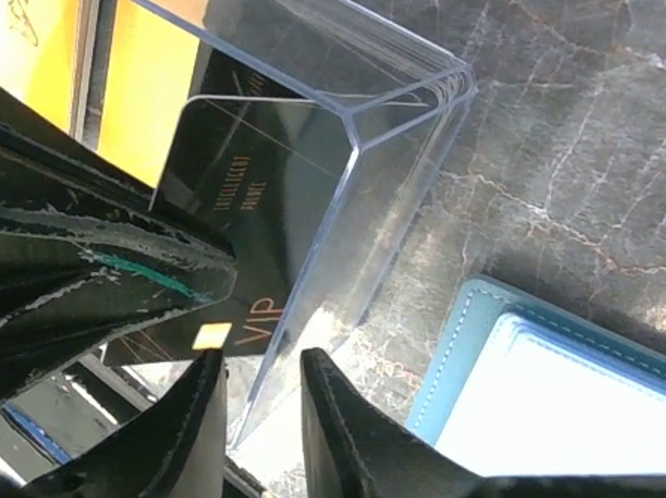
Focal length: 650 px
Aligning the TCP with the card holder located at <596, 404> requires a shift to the right.
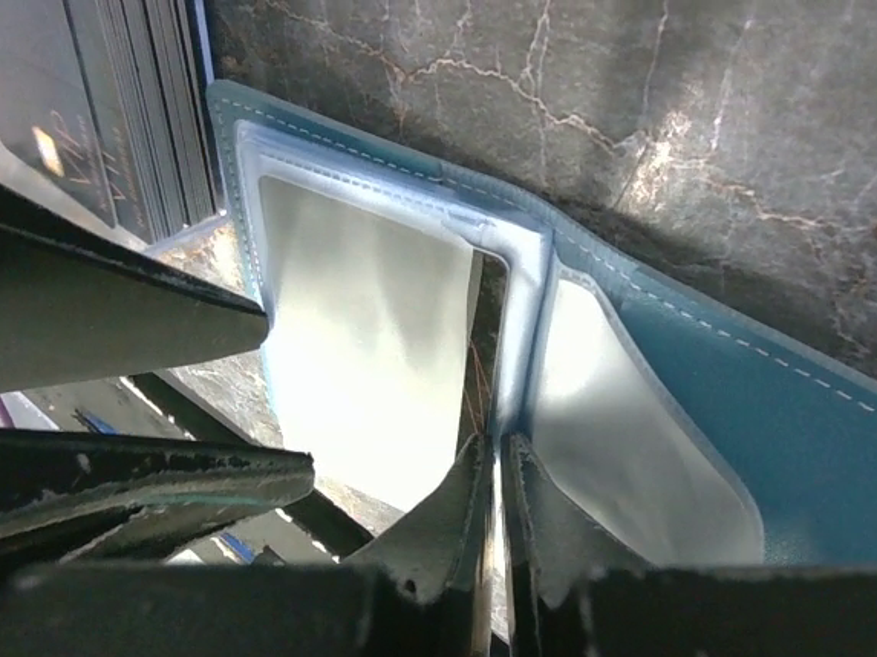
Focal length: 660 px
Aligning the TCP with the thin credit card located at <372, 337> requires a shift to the left.
